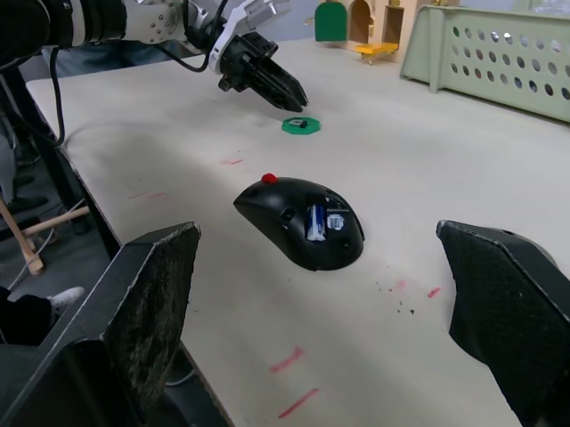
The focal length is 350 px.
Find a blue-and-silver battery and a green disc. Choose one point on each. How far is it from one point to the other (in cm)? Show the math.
Blue-and-silver battery: pixel (315, 213), depth: about 23.9 cm
Green disc: pixel (297, 124), depth: about 41.7 cm
Gap in the image plane: about 10.4 cm
Depth gap = 41.7 - 23.9 = 17.8 cm
Distance = sqrt(gap in the image plane^2 + depth gap^2) = sqrt(10.4^2 + 17.8^2) = 20.6 cm
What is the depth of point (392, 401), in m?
0.159
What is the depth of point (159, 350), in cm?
7.2
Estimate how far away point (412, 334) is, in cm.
18.8
